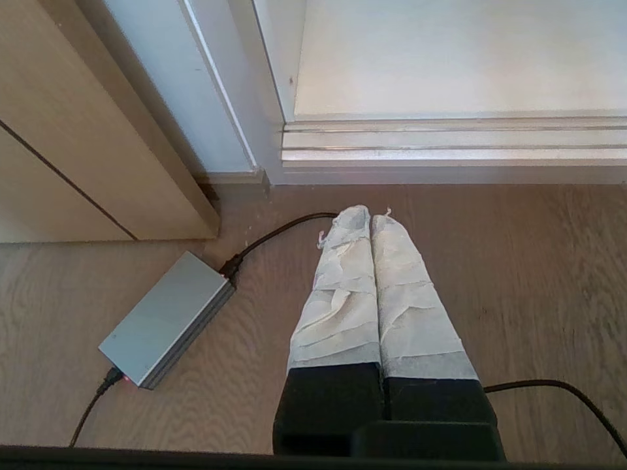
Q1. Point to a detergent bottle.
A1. not found

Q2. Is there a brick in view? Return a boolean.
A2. true

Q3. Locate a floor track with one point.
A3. [496, 140]

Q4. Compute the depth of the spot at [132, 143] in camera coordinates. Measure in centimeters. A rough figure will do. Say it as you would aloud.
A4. fifty-three centimetres

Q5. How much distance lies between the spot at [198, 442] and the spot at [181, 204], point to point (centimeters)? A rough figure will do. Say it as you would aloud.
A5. thirty-six centimetres

